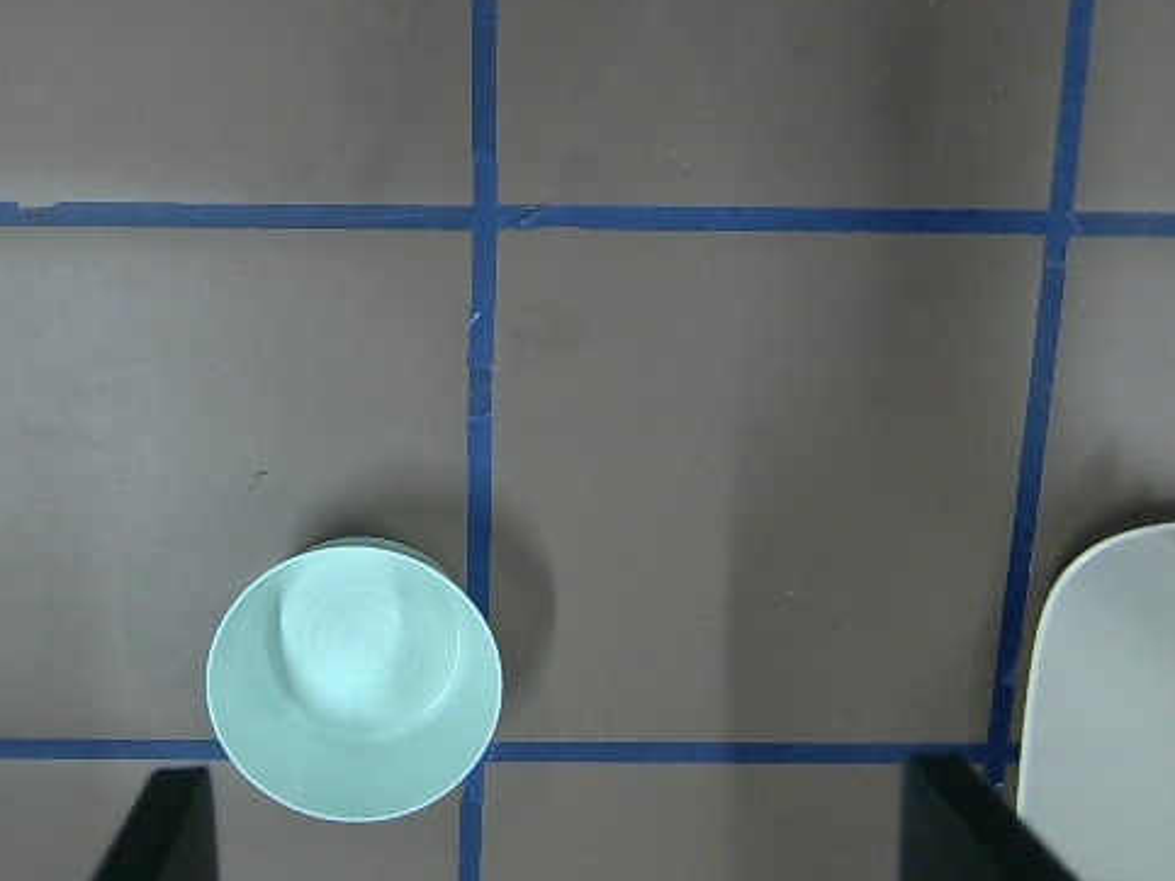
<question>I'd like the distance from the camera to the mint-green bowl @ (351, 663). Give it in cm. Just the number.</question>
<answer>50</answer>
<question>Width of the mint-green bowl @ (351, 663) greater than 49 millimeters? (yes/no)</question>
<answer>Yes.</answer>
